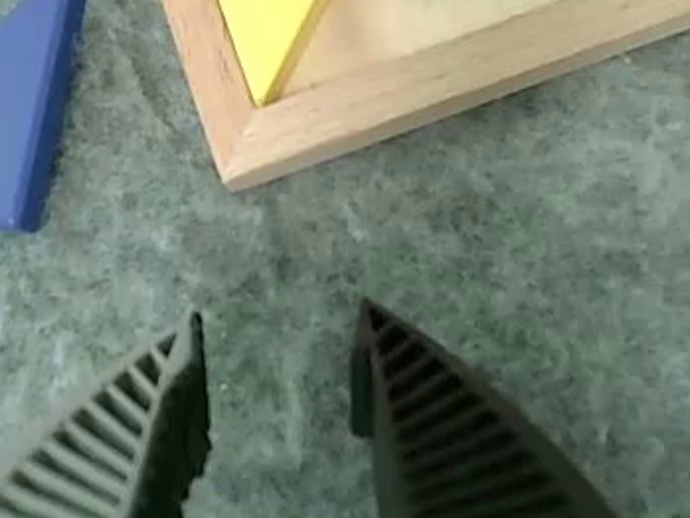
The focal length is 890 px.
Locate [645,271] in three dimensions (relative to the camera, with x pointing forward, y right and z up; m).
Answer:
(0.139, 0.046, -0.002)

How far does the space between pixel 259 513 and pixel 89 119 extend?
0.071 meters

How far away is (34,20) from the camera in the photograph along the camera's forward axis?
14.9 cm

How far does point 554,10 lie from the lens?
140mm

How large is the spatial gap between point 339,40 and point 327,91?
0.45 inches

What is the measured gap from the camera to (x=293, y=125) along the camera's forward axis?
0.461 feet

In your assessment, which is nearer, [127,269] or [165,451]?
[165,451]

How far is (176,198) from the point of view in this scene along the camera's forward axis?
0.148 m

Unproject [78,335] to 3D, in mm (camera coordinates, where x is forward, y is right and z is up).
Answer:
(147, -44, -13)

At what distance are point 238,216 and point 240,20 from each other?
0.105 ft

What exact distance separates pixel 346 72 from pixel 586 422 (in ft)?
0.215

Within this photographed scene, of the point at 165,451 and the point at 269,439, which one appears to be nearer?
the point at 165,451

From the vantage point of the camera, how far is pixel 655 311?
0.139 metres

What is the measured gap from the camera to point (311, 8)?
0.143 metres

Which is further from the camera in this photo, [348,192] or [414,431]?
[348,192]

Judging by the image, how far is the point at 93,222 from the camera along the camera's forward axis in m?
0.149

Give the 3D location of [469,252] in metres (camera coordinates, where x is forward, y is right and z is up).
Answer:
(0.143, 0.020, 0.001)

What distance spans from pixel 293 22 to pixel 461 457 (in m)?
0.077

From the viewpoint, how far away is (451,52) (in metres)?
0.141

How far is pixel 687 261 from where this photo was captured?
5.47 inches

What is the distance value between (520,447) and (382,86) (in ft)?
0.214
